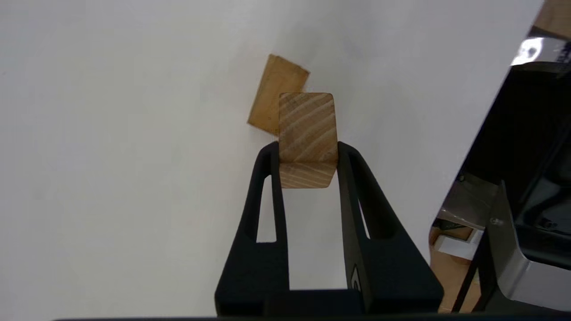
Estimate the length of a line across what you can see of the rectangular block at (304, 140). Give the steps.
True size ≈ 2.5 cm
Opposite edges: (278, 141), (337, 139)
Size in pixels = √((337 - 278)² + (141 - 139)²) = 59 px
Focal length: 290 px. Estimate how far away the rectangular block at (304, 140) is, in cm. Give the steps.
Distance from the camera = focal length · true size / size in pixels = 290 · 2.5 / 59 = 12.3 cm
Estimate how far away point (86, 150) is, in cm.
28.1
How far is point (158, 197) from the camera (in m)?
0.300
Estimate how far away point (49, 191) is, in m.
0.292
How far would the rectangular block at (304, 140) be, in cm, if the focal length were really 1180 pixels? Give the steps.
Distance from the camera = focal length · true size / size in pixels = 1180 · 2.5 / 59 = 50.0 cm
